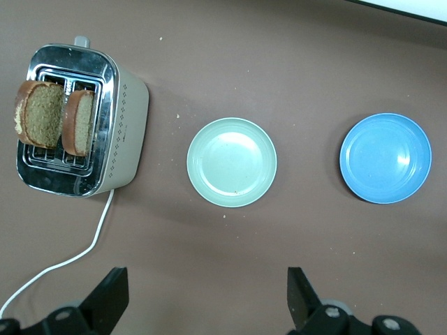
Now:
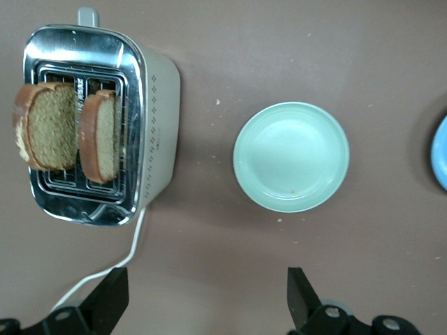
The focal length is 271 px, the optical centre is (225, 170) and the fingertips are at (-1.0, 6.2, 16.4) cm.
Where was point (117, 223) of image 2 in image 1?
[83, 193]
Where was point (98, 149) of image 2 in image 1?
[76, 127]
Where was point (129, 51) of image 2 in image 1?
[108, 65]
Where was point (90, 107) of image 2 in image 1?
[74, 96]
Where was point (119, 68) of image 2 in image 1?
[99, 75]
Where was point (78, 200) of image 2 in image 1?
[54, 172]
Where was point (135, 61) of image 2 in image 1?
[112, 72]
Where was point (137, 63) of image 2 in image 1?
[113, 73]
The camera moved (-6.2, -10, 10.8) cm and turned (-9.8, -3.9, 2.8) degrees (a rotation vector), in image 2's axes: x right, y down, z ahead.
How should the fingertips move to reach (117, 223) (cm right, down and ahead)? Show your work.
Same point in image 1: (83, 193)
Lens distortion: small
With the camera's turn undone = (83, 193) rotated by (9.8, 3.9, -2.8) degrees = (106, 153)
Disparity in y = 153 - 223 = -70 px
Pixels from centre = 153 - 170 = -17 px
Depth = (focal length * move down - pixels from centre * move ahead) / disparity = (271 * (-10) - (-17) * 10.8) / (-70) = (-2710 - (-183.6)) / (-70) = -2526.4 / (-70) = 36.1 cm
Right of the camera = (x - centre x) * depth / focal length = (117 - 225) * 36.1 / 271 = -14.4 cm
Down from the camera = (y - centre y) * depth / focal length = (223 - 170) * 36.1 / 271 = 7.1 cm
From the fingertips = (right, down, depth) - fingertips = (-14.4, 7.1, 36.1) - (-1.0, 6.2, 16.4) = (-13.4, 0.9, 19.7) cm
Between the fingers? no
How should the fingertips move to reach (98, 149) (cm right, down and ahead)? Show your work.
Same point in image 1: (76, 127)
Lens distortion: small
With the camera's turn undone = (76, 127) rotated by (9.8, 3.9, -2.8) degrees = (91, 87)
Disparity in y = 87 - 149 = -62 px
Pixels from centre = 87 - 170 = -83 px
Depth = (focal length * move down - pixels from centre * move ahead) / disparity = (271 * (-10) - (-83) * 10.8) / (-62) = (-2710 - (-896.4)) / (-62) = -1813.6 / (-62) = 29.3 cm
Right of the camera = (x - centre x) * depth / focal length = (98 - 225) * 29.3 / 271 = -13.7 cm
Down from the camera = (y - centre y) * depth / focal length = (149 - 170) * 29.3 / 271 = -2.3 cm
From the fingertips = (right, down, depth) - fingertips = (-13.7, -2.3, 29.3) - (-1.0, 6.2, 16.4) = (-12.7, -8.5, 12.9) cm
Between the fingers? no
